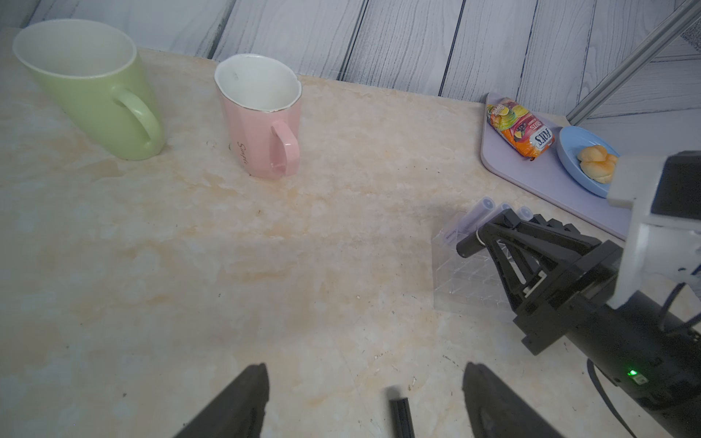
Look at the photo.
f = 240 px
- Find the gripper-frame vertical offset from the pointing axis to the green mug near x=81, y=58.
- You'd move 4.7 inches up.
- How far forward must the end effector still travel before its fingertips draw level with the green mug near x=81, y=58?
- The green mug near x=81, y=58: 8.3 inches.
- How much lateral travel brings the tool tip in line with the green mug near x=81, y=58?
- From here, 10.1 inches left.
